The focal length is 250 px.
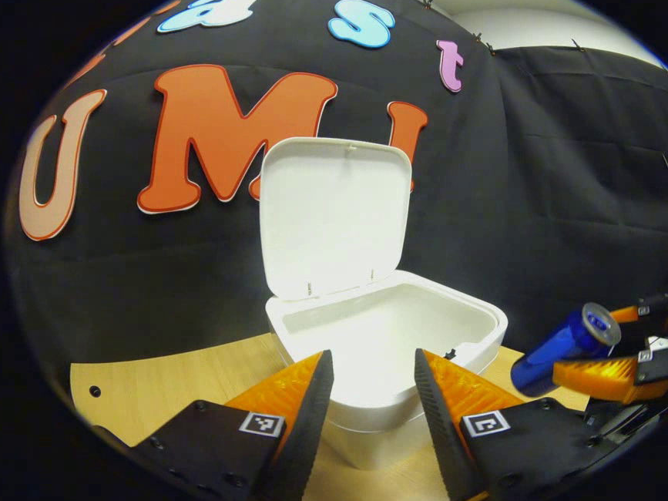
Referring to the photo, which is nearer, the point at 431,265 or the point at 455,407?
the point at 455,407

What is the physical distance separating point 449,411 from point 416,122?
67.8 centimetres

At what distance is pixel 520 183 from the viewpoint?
0.616 m

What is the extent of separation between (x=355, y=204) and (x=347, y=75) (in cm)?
38.8

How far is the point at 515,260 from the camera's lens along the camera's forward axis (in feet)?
2.101

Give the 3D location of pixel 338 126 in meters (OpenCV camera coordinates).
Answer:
(0.000, -0.288, 0.447)

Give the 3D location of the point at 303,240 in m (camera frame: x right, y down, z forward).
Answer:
(-0.033, -0.012, 0.266)

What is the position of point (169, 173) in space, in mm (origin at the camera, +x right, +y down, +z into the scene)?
(-272, -137, 316)

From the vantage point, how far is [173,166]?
317mm

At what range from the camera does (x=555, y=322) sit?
50.0cm

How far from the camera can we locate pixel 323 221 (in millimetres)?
269

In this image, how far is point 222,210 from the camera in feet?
1.313

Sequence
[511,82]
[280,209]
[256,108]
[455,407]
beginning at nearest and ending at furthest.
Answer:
1. [455,407]
2. [280,209]
3. [256,108]
4. [511,82]

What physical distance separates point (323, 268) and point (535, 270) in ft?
2.300

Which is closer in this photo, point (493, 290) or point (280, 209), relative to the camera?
point (280, 209)

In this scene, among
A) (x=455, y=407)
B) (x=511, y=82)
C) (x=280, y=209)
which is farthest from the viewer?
(x=511, y=82)

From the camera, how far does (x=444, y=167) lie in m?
0.638

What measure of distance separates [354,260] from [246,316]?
12.67 inches

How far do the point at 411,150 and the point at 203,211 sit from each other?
50.4 centimetres

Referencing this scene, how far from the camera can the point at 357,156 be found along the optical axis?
25.1 cm

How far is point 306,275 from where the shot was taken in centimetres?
27.9

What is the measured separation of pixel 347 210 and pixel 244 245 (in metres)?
0.254
